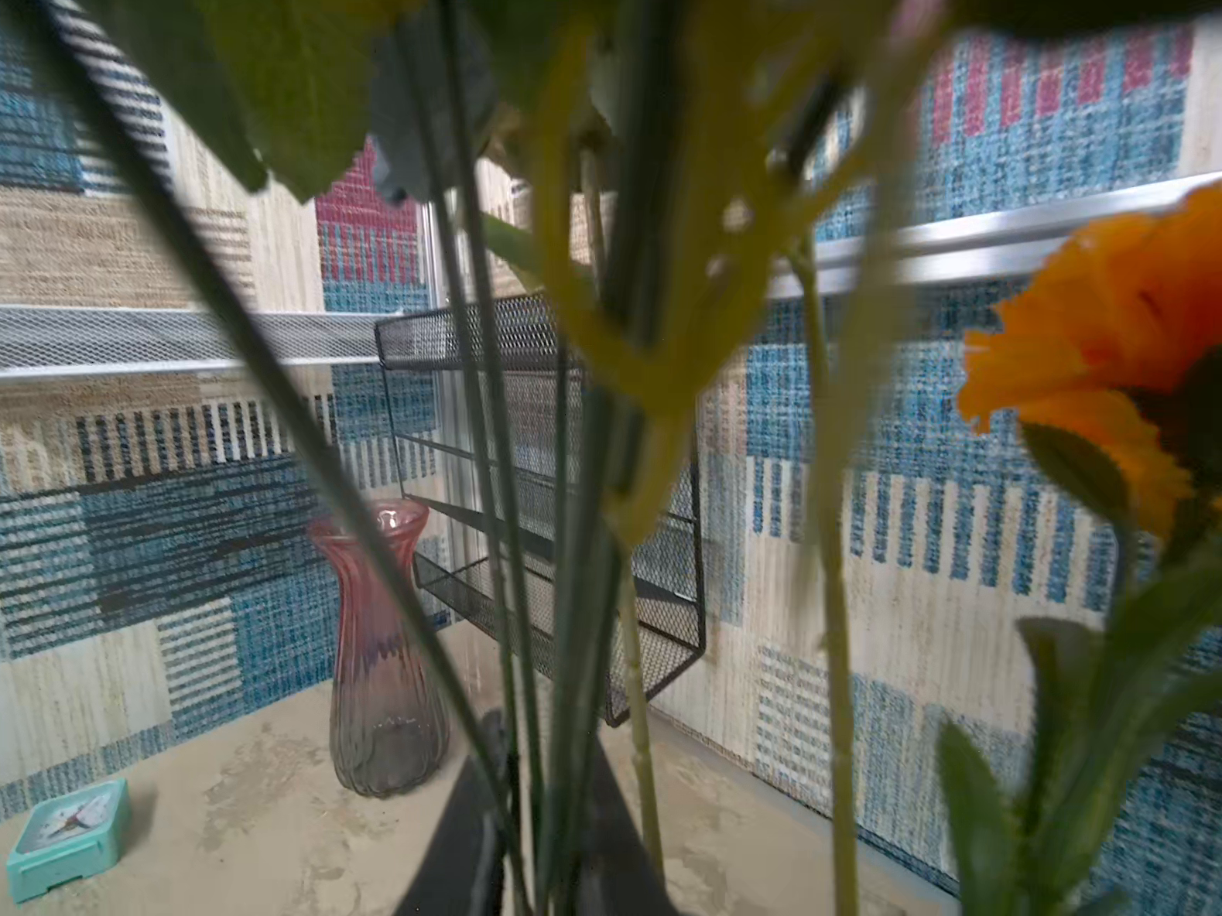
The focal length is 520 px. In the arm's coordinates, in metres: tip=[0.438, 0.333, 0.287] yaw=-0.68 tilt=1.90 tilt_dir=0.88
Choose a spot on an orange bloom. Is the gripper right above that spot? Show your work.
Orange bloom: pixel (1152, 325)
Spot straight below the gripper: (530, 744)
Offset right in the image: about 0.114 m
Offset up in the image: about 0.007 m
Image right, in the arm's axes = (cos(yaw), sin(yaw)) = (cos(-0.68), sin(-0.68)) = (0.778, -0.629)
Image up, in the arm's axes = (-sin(yaw), cos(yaw)) = (0.629, 0.778)
Move = offset right * image right + offset up * image up = 0.114 * (0.778, -0.629) + 0.007 * (0.629, 0.778) = (0.093, -0.066) m
New position = tip + move = (0.438, 0.333) + (0.093, -0.066) = (0.531, 0.267) m
Length of the move = sqrt(0.093^2 + (-0.066)^2) = 0.114 m
Lined up (within 0.02 m)? 0.114 >= 0.02, so no
